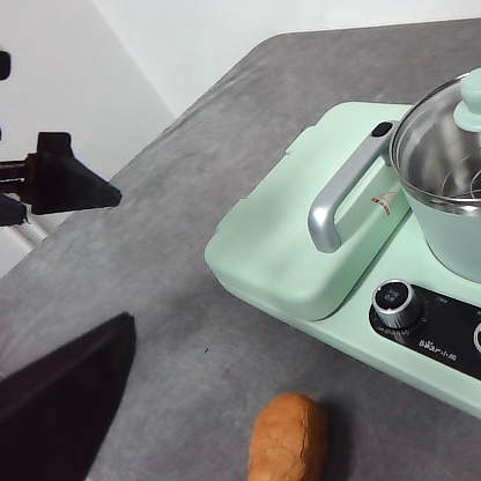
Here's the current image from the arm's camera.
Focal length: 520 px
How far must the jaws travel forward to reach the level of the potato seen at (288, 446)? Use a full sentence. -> Depth-wise, along the approach, the potato seen at (288, 446) lies in front of the fingers by 7.3 inches.
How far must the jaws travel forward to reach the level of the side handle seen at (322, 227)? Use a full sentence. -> Depth-wise, along the approach, the side handle seen at (322, 227) lies in front of the fingers by 11.4 inches.
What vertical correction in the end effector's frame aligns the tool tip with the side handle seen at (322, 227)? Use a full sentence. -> The up/down offset of the side handle seen at (322, 227) from the tool axis, in the gripper's frame, is 4.0 inches down.
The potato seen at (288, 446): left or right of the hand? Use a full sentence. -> To center on the potato seen at (288, 446), the arm must translate left.
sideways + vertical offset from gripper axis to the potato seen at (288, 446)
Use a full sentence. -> Aligning the claw with the potato seen at (288, 446) in the gripper frame takes 0.8 inches left and 9.1 inches down.
